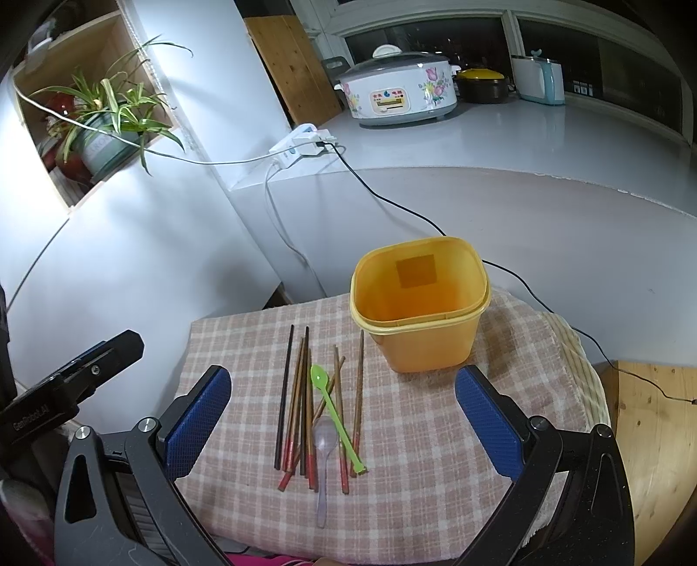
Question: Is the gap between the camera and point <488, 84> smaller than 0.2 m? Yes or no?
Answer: no

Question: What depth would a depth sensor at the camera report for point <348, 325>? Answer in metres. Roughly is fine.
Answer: 0.42 m

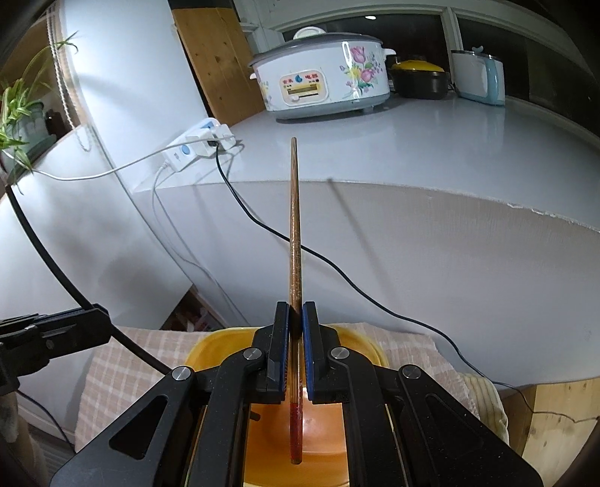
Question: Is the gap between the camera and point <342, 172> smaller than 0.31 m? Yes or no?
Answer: yes

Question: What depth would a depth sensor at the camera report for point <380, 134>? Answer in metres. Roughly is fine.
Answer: 0.24 m

